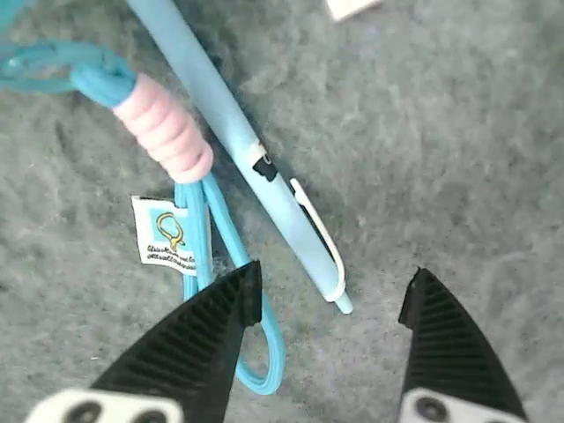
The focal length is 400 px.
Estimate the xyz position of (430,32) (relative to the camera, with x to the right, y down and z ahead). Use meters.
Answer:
(0.044, -0.056, 0.124)

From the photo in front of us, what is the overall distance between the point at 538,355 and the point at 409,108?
127 millimetres

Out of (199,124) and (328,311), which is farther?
(328,311)

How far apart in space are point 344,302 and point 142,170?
9.2 centimetres

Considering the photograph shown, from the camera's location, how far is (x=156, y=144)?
0.365 ft

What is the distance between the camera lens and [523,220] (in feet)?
0.490

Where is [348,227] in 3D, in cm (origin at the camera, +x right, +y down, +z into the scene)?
(2.2, 0.6, 15.1)

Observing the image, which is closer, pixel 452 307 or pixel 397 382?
pixel 452 307

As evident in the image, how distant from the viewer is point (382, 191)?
145mm

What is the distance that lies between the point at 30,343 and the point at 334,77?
0.556ft

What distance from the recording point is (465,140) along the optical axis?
0.451ft

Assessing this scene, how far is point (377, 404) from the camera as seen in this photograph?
18.7 cm

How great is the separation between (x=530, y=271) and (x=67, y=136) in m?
0.180

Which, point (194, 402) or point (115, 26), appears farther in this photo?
point (115, 26)

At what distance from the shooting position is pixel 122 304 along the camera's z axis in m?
0.165

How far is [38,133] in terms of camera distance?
0.137 meters

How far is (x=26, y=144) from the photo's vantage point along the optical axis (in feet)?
0.453

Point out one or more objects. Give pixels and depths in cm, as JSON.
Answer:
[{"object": "blue pen", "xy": [231, 132], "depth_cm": 12.8}]
